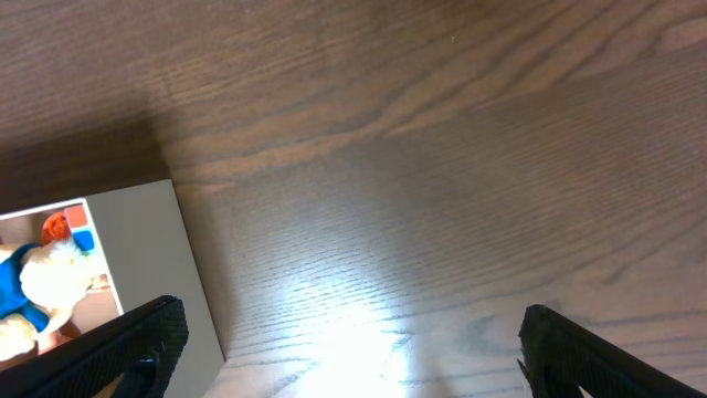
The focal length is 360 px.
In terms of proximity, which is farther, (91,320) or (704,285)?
(91,320)

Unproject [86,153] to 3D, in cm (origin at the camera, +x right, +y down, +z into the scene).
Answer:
(-24.0, -4.1, 32.4)

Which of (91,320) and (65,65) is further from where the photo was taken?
(91,320)

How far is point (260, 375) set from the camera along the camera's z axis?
348 mm

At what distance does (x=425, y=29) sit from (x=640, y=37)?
0.17 m

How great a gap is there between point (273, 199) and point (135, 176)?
5.09 inches

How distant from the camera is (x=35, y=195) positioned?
1.093 feet

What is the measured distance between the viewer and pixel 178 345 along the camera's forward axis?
0.10 meters

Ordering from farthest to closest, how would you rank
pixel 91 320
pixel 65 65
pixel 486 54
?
pixel 91 320, pixel 65 65, pixel 486 54

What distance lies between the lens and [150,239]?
0.28m

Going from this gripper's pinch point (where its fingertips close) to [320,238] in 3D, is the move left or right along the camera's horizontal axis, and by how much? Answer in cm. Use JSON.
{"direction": "left", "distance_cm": 2.6}

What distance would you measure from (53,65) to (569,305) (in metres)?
0.50

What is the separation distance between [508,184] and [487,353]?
157 mm

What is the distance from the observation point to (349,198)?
12.40 inches

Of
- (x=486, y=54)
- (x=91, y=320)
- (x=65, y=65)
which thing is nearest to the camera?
(x=486, y=54)

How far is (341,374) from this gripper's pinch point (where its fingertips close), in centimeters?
28.1

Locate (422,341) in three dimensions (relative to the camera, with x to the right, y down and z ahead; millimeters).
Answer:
(67, 133, 331)

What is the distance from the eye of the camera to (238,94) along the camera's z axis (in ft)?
1.01

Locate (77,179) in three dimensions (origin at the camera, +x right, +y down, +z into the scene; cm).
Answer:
(-25.2, -1.7, 32.8)

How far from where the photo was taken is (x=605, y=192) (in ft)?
0.98

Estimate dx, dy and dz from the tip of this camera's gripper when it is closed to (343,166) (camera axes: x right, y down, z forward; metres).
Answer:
(-0.006, -0.062, 0.216)

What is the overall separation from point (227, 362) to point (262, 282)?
0.300 ft

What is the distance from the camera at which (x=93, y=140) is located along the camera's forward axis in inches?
12.67

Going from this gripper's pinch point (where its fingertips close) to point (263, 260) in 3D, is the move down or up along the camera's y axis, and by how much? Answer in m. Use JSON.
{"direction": "down", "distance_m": 0.023}

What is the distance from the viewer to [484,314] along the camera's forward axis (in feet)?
1.06

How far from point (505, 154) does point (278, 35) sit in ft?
0.70
